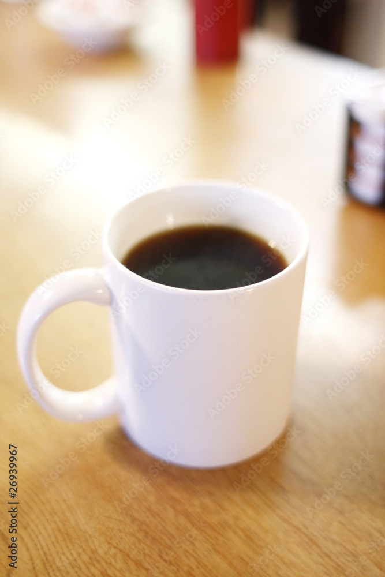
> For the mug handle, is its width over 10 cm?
no
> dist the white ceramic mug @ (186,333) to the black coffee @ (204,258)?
~7.2 cm
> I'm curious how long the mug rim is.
~8.2 cm
